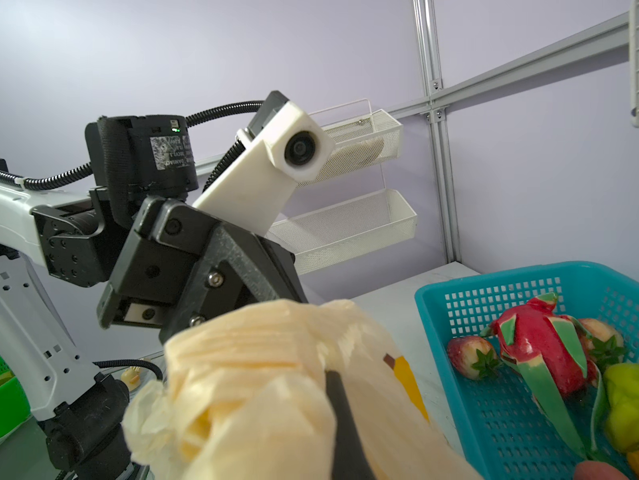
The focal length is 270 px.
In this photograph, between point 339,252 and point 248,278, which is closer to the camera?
point 248,278

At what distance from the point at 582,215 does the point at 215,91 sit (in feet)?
2.313

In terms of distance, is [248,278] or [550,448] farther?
[550,448]

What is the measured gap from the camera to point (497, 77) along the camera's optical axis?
0.460 meters

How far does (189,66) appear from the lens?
1.836 feet

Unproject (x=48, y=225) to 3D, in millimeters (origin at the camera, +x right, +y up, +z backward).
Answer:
(-220, 12, -216)

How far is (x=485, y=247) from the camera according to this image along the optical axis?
2.110 ft

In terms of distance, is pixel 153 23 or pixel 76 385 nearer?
pixel 76 385

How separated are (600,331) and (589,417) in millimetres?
97

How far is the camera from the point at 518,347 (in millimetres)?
344

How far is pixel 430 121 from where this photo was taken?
2.175ft

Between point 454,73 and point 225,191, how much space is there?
63.8 cm

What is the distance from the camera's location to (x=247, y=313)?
8.3 centimetres

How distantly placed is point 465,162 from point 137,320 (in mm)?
692

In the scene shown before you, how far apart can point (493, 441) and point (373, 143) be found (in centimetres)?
44.9

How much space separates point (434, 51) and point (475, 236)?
16.56 inches

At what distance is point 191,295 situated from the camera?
0.135 m

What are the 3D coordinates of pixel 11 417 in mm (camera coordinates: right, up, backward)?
(-633, -341, -557)

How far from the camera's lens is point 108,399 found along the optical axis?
378 mm

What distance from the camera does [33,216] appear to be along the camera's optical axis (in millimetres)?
224

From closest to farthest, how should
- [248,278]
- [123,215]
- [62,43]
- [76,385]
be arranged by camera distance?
[248,278]
[123,215]
[76,385]
[62,43]

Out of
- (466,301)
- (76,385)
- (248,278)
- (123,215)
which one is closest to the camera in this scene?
(248,278)

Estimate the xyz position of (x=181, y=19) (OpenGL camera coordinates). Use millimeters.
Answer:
(-283, 424, -539)
